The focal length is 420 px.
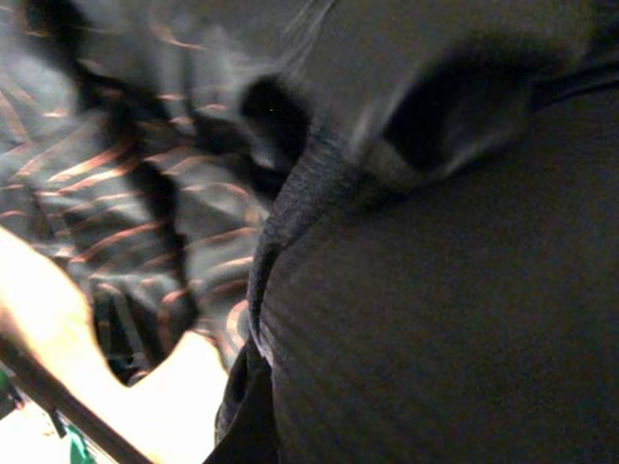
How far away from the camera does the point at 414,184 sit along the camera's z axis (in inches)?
4.00

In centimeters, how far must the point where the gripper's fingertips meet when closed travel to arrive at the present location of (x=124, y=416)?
39.7

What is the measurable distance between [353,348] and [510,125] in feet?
0.212

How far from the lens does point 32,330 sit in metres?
0.451

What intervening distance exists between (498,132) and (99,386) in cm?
44.0

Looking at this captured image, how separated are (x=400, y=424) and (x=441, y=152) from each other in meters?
0.064

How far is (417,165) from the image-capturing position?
0.101 m

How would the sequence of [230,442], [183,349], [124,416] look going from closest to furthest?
[230,442]
[183,349]
[124,416]

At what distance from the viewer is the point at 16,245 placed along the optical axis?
13.84 inches

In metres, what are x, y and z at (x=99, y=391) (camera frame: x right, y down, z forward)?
(-0.212, 0.161, 0.420)

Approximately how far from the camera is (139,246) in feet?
0.611

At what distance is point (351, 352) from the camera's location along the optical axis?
7.6 centimetres

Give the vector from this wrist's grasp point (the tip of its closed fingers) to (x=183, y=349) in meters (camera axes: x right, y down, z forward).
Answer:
(-0.080, 0.042, 0.174)

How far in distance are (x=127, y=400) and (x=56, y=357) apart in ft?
0.430

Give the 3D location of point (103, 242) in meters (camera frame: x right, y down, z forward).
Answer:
(-0.095, 0.005, 0.192)

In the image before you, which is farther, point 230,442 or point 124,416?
point 124,416

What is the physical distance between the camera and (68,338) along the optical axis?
0.393m

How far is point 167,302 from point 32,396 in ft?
1.416

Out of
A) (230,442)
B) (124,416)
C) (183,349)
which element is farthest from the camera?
(124,416)

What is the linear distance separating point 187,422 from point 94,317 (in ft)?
0.506

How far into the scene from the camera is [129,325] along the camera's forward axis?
0.678 ft

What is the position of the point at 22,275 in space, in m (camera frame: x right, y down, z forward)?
(-0.264, 0.040, 0.380)

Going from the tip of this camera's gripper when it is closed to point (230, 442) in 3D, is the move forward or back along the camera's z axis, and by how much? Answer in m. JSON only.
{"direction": "back", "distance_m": 0.037}

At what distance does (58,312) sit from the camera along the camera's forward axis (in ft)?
1.227
